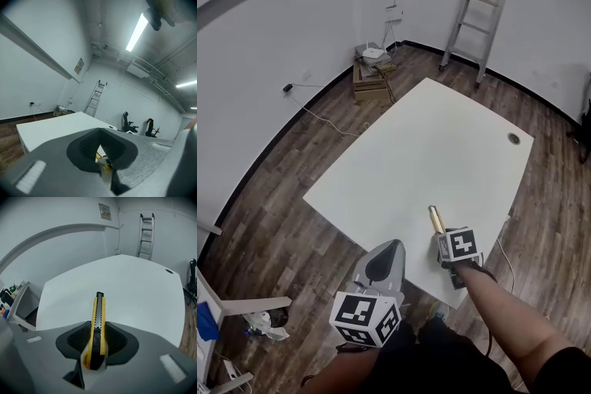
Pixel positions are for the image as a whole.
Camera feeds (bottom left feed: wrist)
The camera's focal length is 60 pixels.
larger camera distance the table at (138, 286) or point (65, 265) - point (65, 265)
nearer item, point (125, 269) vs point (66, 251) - point (125, 269)
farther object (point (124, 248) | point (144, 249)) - point (124, 248)
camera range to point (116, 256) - 55.1 cm
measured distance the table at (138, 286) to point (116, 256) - 52.2 cm
